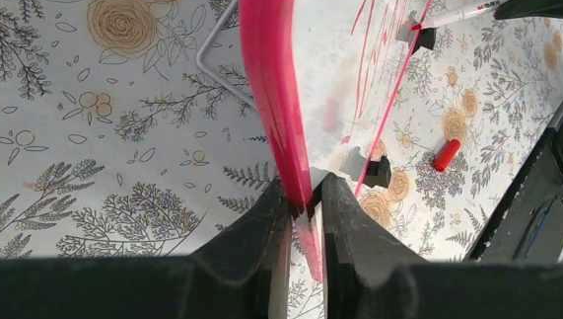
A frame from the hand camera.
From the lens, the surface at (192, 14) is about 28.2 centimeters away.
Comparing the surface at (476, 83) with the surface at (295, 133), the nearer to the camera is the surface at (295, 133).
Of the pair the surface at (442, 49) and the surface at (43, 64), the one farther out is the surface at (442, 49).
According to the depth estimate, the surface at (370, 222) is 9.7 centimeters from the camera.
